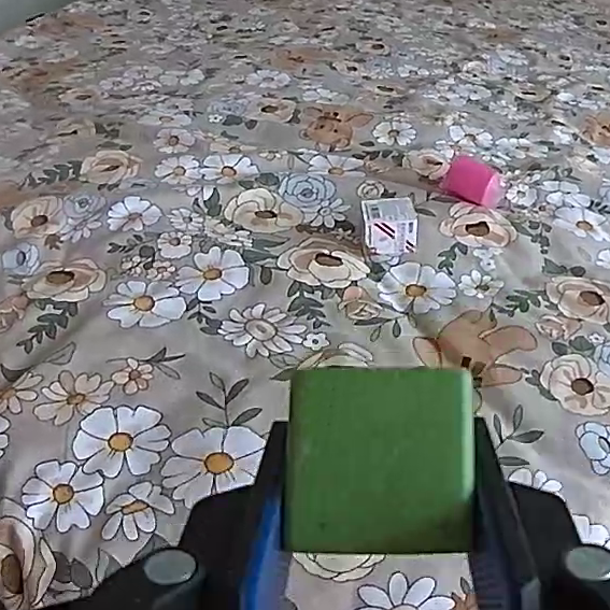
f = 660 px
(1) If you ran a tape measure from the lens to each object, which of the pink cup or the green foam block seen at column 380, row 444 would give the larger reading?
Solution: The pink cup
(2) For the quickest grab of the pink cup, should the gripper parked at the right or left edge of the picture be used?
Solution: Right
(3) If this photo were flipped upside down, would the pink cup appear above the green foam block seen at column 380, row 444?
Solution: No
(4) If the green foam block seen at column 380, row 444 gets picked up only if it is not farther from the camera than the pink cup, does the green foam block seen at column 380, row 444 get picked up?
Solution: Yes
